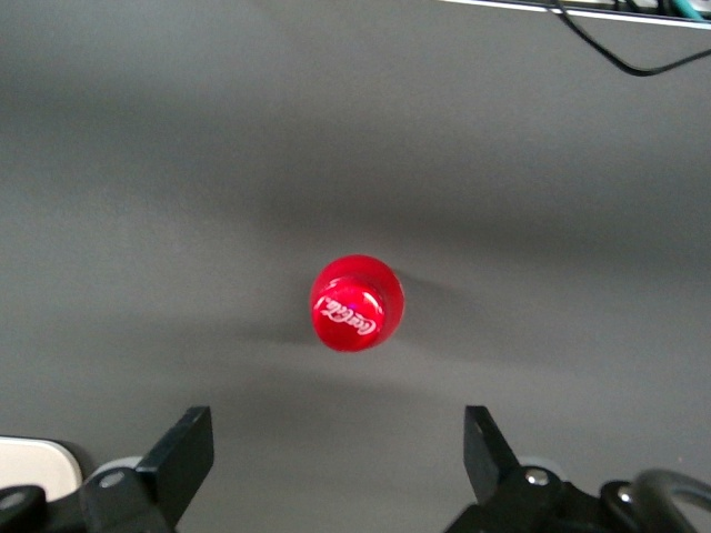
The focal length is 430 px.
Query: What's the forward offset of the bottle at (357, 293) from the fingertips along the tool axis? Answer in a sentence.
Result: That'd be 0.3 inches.
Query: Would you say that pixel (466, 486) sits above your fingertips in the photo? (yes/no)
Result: No.
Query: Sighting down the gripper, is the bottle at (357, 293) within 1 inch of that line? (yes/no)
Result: No.
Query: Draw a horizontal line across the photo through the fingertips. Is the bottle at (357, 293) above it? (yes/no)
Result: Yes.
